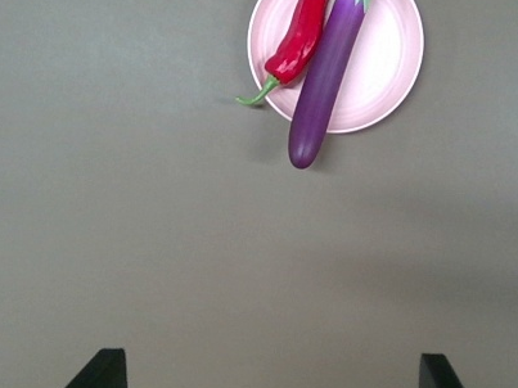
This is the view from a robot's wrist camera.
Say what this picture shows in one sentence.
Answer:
A red pepper and a long purple eggplant rest on a pink plate on a plain grey surface, seen from above a gripper.
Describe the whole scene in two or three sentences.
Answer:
A round pink plate sits near the top of the view, holding a red chili pepper with a green stem and a long purple eggplant that sticks out over the plate's edge. The rest of the grey surface is empty. Two dark gripper fingertips show at the bottom edge of the picture.
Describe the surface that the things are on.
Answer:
It is a plain, smooth grey surface with soft shadows and a slight sheen.
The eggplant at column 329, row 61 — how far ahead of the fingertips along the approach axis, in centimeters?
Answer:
38.4 cm
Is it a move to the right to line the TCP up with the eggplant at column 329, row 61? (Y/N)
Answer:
Y
